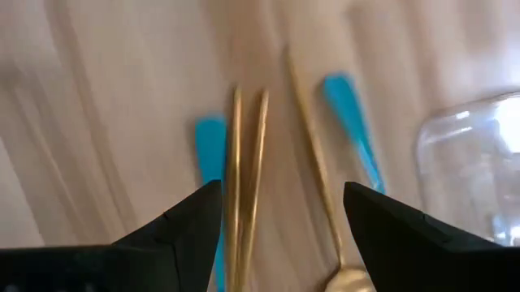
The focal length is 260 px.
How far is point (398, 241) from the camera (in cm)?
7.1
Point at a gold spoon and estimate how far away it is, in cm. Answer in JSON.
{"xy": [351, 280], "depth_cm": 18.9}
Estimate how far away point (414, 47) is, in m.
0.189
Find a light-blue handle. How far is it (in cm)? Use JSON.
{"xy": [338, 88], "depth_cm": 18.1}
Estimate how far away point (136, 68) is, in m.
0.159
